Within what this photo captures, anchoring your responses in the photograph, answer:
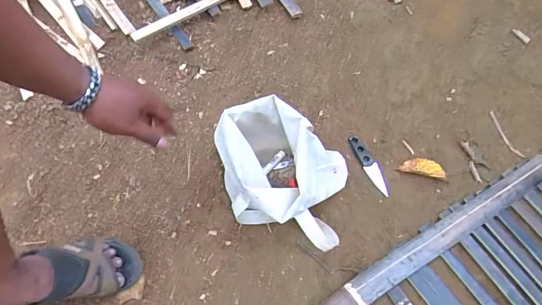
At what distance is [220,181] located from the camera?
0.859 meters

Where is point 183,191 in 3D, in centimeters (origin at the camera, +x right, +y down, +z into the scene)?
(-18.8, 8.3, 84.2)

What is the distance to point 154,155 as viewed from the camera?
2.821ft

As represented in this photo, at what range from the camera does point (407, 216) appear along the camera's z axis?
2.697 feet

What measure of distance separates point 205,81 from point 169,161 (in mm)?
227

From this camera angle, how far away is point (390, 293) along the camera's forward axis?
74.1cm

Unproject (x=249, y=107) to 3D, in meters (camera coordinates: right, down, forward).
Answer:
(-0.040, -0.086, 0.749)

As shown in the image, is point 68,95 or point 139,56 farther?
point 139,56

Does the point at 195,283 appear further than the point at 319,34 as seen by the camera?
No

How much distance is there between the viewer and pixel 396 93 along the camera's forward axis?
96.1 centimetres

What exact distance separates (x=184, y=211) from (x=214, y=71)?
35.7 cm

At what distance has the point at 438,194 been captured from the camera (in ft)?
2.759

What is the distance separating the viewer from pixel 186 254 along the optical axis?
785 mm

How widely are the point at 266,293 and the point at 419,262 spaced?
0.982ft

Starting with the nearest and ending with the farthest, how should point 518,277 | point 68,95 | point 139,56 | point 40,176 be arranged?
point 68,95, point 518,277, point 40,176, point 139,56

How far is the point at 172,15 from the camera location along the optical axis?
99.3cm

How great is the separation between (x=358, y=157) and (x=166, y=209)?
0.433m

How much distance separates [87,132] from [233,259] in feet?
1.429

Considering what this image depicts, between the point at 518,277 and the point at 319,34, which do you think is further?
the point at 319,34

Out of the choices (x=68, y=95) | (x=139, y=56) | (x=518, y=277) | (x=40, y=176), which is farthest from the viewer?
(x=139, y=56)

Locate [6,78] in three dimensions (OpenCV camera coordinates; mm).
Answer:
(-267, -75, 397)

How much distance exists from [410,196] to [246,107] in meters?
0.402

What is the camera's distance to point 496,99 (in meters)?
0.963
